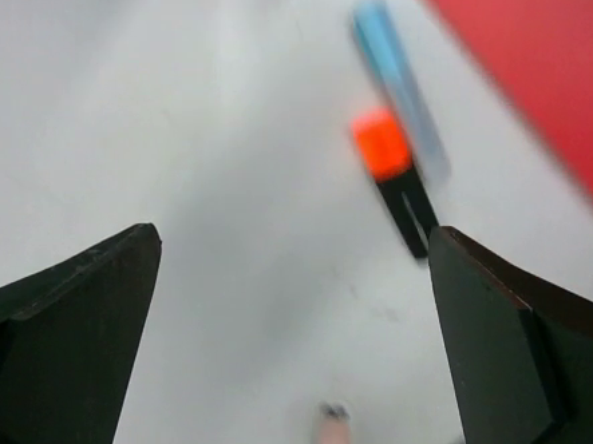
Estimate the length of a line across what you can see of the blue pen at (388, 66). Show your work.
Actual span ~ 12.4 cm
Endpoints: (362, 1), (436, 182)
Span in pixels = sqrt((436 - 362)**2 + (182 - 1)**2) = 196 px
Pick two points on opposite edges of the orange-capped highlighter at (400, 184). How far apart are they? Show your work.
Actual span ~ 2.7 cm
Endpoints: (381, 193), (420, 175)
Span in pixels = sqrt((420 - 381)**2 + (193 - 175)**2) = 43 px
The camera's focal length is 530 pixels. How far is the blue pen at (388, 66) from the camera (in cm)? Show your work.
Depth = focal length * actual span / span in pixels = 530 * 12.4 / 196 = 33.5 cm
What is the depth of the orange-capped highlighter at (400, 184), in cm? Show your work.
Depth = focal length * actual span / span in pixels = 530 * 2.7 / 43 = 33.3 cm
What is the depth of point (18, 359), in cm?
8.0
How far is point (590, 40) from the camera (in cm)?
30.5
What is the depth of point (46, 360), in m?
0.089
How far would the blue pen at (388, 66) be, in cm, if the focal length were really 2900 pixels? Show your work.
Depth = focal length * actual span / span in pixels = 2900 * 12.4 / 196 = 183.5 cm
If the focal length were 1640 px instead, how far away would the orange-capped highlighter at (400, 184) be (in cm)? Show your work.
Depth = focal length * actual span / span in pixels = 1640 * 2.7 / 43 = 103.0 cm
